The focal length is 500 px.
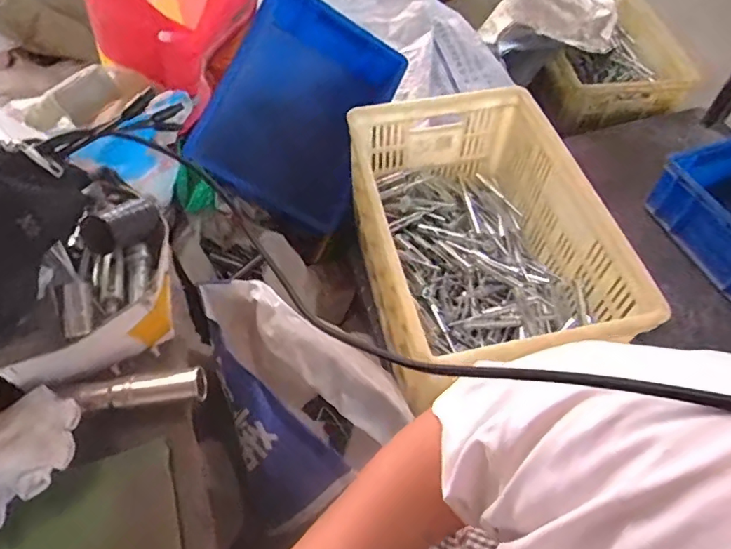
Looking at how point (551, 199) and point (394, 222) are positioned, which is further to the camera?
point (394, 222)

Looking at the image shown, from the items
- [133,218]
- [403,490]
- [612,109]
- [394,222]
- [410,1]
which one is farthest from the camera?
[612,109]

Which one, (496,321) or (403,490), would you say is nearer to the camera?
(403,490)

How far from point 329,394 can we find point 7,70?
3.953 feet

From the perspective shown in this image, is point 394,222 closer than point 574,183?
No

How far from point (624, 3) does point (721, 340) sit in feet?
3.361

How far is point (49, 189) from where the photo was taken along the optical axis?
1.303 feet

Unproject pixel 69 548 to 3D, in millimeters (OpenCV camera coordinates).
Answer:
(-212, 196, 359)

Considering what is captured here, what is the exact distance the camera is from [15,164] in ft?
1.241

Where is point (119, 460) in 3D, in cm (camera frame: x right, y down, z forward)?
(-19.0, 14.4, 38.9)

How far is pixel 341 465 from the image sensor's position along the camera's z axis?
63.9 cm

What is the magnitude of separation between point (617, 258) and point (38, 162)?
655 mm

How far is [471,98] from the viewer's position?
2.761 ft

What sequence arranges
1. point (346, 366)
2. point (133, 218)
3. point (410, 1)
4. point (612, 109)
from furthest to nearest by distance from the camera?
1. point (612, 109)
2. point (410, 1)
3. point (346, 366)
4. point (133, 218)

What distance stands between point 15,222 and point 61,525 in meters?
0.230

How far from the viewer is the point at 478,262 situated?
0.847m

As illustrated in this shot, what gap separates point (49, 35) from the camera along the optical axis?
4.076 ft

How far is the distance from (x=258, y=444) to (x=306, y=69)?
0.755 meters

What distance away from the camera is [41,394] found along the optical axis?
391mm

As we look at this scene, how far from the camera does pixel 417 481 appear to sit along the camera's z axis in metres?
0.377

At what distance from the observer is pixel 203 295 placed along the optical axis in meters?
0.667

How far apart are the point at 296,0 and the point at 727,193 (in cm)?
87.3

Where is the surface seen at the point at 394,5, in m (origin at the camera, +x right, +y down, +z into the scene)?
(0.067, -0.623, 1.162)
